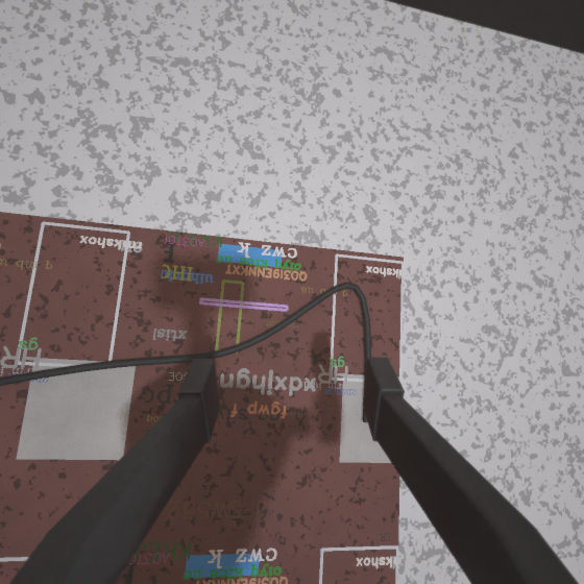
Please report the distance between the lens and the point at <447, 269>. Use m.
0.239
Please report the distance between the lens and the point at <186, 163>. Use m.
0.218
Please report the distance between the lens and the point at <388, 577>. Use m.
0.203
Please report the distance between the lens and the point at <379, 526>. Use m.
0.206
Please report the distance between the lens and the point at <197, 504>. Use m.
0.191
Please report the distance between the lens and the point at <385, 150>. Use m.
0.244
